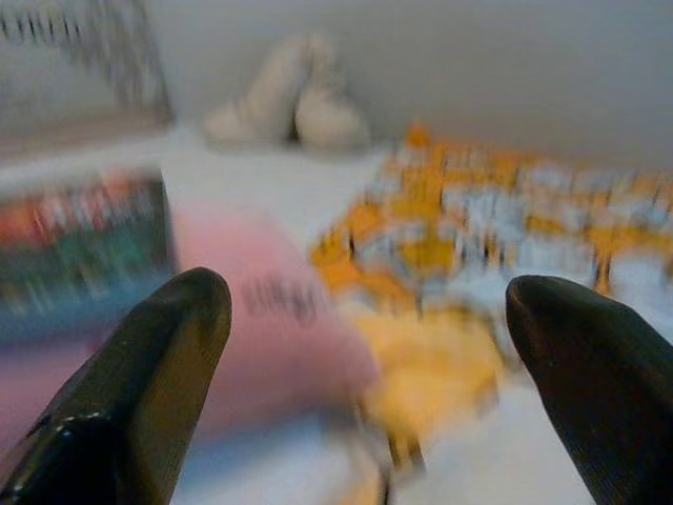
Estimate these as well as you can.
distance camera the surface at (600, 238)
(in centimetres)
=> Roughly 64.3 centimetres.
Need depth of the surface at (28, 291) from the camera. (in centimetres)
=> Roughly 23.2 centimetres.
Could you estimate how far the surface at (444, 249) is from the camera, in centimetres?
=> Roughly 58.7 centimetres.
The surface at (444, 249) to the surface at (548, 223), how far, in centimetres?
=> Roughly 23.2 centimetres.
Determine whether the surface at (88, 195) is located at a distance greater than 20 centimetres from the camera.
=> Yes.
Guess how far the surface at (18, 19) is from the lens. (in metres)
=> Roughly 0.992 metres.
